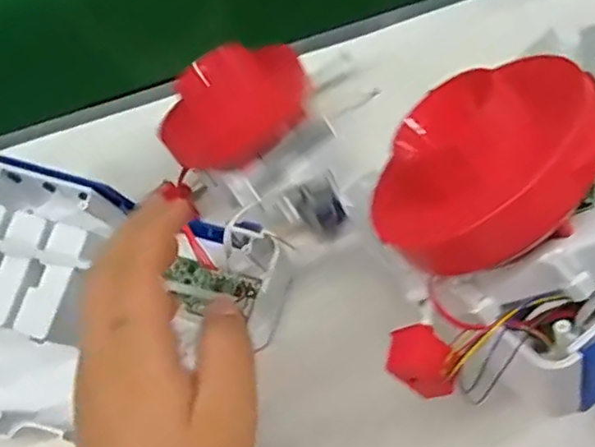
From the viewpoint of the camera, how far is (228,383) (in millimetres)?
237

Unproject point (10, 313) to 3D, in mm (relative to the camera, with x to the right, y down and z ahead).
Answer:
(-143, 46, 336)

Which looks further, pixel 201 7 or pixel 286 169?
pixel 201 7

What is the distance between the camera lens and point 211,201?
0.408 m

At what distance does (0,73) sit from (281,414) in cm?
79.5

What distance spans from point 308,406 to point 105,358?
15.3 cm

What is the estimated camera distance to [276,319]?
1.200ft

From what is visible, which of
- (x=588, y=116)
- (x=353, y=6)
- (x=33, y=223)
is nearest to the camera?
(x=588, y=116)

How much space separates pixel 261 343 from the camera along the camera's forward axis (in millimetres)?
360

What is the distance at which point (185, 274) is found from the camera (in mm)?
379

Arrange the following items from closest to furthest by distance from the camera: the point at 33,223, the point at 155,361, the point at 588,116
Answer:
the point at 588,116
the point at 155,361
the point at 33,223

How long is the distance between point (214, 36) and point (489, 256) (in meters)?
0.882

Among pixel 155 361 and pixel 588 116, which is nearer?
pixel 588 116

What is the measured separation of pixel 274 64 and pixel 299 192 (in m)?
0.073

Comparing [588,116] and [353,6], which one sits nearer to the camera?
[588,116]

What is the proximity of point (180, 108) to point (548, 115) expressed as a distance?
0.217 m

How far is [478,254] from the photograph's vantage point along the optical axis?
21.1cm

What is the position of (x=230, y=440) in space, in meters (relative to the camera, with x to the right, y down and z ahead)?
(-0.024, 0.079, 0.230)

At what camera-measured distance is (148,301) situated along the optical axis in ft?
0.774

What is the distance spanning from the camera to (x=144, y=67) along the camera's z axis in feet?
3.404

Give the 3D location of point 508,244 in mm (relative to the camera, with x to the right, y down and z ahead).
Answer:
(71, 7, 207)

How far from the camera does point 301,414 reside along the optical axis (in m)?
0.353

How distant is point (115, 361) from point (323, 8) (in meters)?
0.836
